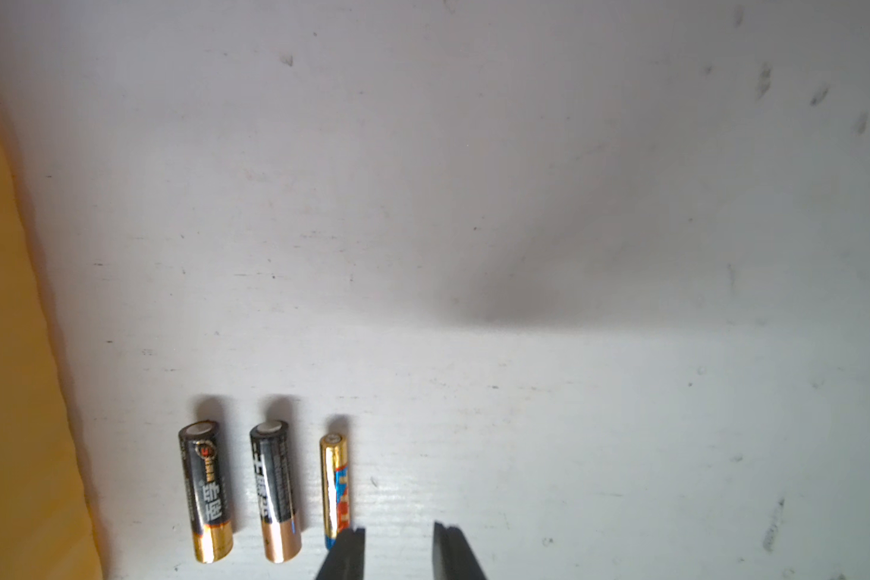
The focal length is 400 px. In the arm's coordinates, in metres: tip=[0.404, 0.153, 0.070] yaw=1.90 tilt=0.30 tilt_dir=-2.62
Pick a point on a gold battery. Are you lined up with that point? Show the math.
Gold battery: pixel (335, 455)
Spot straight below the gripper: (402, 440)
Offset right in the picture ≈ -0.024 m
Offset up in the picture ≈ -0.002 m
Picture right, in the arm's axes = (cos(yaw), sin(yaw)) = (cos(1.90), sin(1.90)) = (-0.323, 0.946)
Picture up, in the arm's axes = (-sin(yaw), cos(yaw)) = (-0.946, -0.323)
Move = offset right * picture right + offset up * picture up = -0.024 * (-0.323, 0.946) + (-0.002) * (-0.946, -0.323) = (0.010, -0.022) m
Goal = tip + move = (0.404, 0.153) + (0.010, -0.022) = (0.414, 0.131) m
Length of the move = sqrt(0.010^2 + (-0.022)^2) = 0.024 m
Lined up (within 0.02 m)? 0.024 >= 0.02, so no
